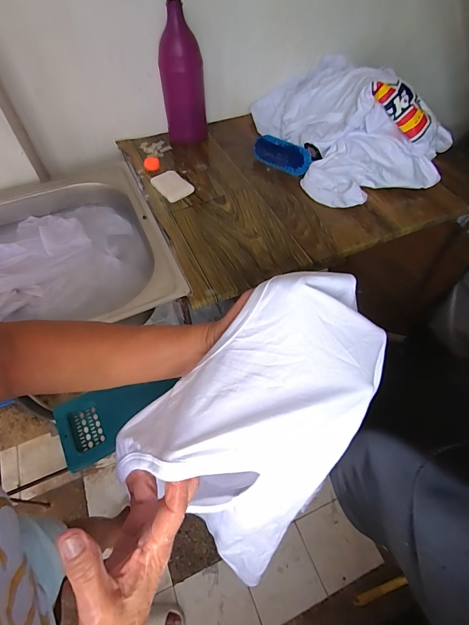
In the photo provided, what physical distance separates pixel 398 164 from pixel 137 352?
61.5 centimetres

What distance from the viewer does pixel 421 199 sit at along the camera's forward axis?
2.154ft

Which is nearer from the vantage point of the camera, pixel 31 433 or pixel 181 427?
pixel 181 427

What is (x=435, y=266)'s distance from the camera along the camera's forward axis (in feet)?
2.879

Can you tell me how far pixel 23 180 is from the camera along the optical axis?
0.683 metres

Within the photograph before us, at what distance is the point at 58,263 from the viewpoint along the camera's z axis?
2.057 feet

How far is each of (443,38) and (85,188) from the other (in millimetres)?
1115

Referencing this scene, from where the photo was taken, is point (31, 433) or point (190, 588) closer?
point (190, 588)

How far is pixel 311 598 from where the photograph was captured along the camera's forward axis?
3.127ft

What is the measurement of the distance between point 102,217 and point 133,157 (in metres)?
0.161

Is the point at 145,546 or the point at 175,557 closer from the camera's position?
the point at 145,546

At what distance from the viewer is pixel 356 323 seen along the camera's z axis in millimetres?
334

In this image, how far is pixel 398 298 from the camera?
977 mm

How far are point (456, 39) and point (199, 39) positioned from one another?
79.5 centimetres

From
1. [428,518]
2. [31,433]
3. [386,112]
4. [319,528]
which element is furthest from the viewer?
[31,433]

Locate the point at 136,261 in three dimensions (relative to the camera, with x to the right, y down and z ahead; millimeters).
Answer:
(-185, -97, 634)

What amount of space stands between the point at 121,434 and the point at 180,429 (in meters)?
0.082

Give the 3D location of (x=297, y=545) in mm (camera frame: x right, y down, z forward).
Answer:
(193, 719, 1027)

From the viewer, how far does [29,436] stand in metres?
1.225

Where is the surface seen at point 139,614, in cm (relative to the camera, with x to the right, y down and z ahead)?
(-7.0, 22.3, 24.7)

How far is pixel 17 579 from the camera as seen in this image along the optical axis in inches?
8.72

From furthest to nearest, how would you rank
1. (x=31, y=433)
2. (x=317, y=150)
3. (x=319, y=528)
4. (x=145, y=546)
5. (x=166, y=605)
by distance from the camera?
(x=31, y=433)
(x=319, y=528)
(x=166, y=605)
(x=317, y=150)
(x=145, y=546)

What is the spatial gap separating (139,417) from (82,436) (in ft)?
2.527
